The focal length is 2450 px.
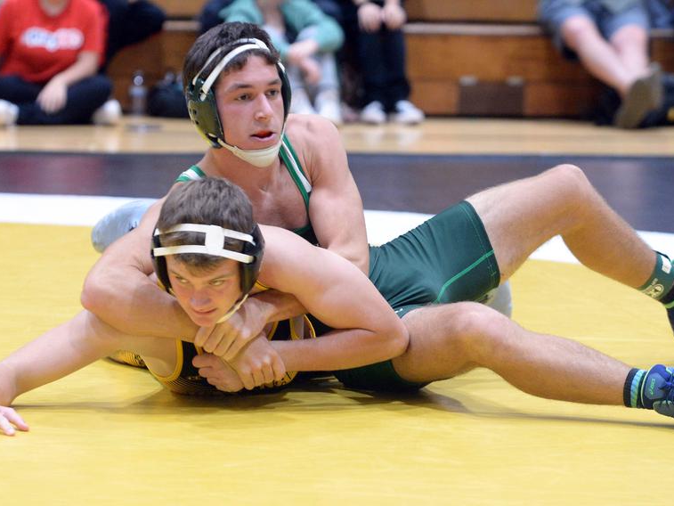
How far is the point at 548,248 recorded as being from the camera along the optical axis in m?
8.83

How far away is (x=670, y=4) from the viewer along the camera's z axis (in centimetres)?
1874

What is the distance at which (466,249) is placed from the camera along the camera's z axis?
5892 millimetres

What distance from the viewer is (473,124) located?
1790 cm

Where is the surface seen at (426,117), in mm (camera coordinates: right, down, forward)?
(690, -1042, 18792)

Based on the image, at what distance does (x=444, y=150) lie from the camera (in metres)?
14.1

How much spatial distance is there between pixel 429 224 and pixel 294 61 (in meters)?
9.90

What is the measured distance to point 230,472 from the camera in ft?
14.2

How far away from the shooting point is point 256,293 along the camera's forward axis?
5131 millimetres

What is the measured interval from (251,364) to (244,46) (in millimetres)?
741

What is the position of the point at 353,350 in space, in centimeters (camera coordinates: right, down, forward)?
(4, 20, 511)

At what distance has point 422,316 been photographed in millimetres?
5284

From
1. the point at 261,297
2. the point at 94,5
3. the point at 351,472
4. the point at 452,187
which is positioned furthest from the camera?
the point at 94,5

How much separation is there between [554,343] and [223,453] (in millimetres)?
843

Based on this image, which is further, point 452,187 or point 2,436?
point 452,187

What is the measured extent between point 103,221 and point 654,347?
169 centimetres

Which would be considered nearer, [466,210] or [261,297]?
[261,297]

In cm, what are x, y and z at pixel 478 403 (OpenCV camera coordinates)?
(31, 33, 533)

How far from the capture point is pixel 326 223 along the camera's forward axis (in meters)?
5.60

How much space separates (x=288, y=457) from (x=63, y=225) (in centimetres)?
475

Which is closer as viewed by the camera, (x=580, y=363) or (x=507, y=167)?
(x=580, y=363)

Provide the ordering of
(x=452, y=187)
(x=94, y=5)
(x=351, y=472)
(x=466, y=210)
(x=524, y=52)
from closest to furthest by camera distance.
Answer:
(x=351, y=472) < (x=466, y=210) < (x=452, y=187) < (x=94, y=5) < (x=524, y=52)

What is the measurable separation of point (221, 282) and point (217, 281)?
0.01 metres
